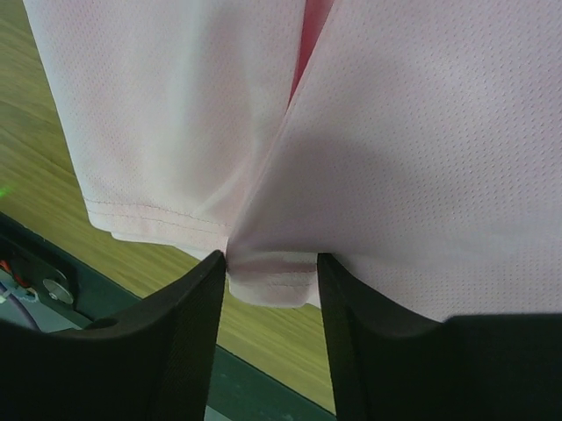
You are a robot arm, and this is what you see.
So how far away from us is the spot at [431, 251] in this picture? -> 4.5 in
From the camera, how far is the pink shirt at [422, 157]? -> 3.9 in
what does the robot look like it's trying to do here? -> it looks like it's handling or folding a piece of fabric.
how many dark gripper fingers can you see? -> there are two dark gripper fingers in view.
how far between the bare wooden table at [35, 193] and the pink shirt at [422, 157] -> 9.2 in
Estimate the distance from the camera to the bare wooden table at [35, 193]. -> 8.6 in
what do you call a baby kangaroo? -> a joey
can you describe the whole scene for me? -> a pale pink piece of fabric lies on a wooden surface, with two dark gripper fingers at its lower edge. a bit of brighter pink shows between the folds near the top. there's a dark green strip along the lower left, with a round metallic piece and some thin wires near the corner.
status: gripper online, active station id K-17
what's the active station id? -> the active station id is K-17.
